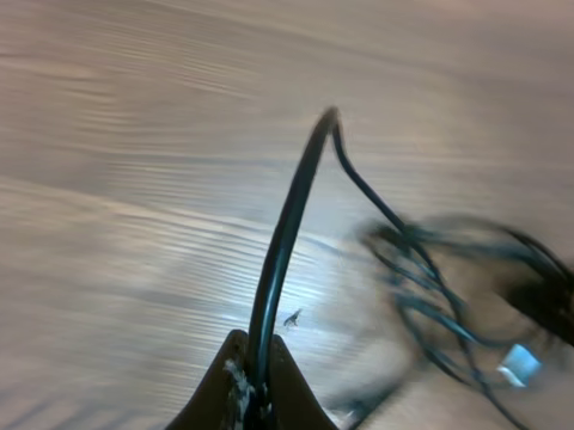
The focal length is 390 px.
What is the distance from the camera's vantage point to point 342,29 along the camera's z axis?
421 millimetres

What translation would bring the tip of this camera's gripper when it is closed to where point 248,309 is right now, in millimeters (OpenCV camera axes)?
(-25, 45, 227)

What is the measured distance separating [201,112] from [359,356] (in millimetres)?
259

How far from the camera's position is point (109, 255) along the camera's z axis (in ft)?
1.020

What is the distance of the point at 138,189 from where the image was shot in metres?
0.331

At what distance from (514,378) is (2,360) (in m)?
0.420

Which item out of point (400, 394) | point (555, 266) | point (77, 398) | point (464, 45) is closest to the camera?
point (77, 398)

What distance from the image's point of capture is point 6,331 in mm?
281

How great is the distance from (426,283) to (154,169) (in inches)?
10.39

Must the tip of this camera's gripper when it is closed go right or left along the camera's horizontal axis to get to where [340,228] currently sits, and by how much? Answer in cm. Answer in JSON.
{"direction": "right", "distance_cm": 5.5}

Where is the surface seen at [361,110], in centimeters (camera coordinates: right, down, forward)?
(7.4, -10.5, 39.6)

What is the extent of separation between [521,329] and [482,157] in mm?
169

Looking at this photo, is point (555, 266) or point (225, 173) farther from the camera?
point (555, 266)

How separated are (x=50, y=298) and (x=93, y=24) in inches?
10.36

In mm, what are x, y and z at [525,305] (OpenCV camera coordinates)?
(180, 69, 305)

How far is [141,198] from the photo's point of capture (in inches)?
12.95

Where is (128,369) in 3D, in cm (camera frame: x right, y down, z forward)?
(-12.2, 12.0, 29.1)

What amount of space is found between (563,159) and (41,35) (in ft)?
1.783

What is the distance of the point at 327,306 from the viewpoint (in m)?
0.335

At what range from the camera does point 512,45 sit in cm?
46.0

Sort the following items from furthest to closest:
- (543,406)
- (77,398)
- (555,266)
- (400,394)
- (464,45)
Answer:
1. (464,45)
2. (555,266)
3. (543,406)
4. (400,394)
5. (77,398)

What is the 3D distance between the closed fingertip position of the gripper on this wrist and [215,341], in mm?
230

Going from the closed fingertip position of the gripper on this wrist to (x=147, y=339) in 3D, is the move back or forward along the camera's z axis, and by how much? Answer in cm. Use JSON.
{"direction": "forward", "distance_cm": 20.5}

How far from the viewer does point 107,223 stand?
0.318 meters

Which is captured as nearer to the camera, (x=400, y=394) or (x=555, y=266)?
(x=400, y=394)

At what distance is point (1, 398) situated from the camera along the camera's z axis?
26.9 cm

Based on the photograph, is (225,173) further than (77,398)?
Yes
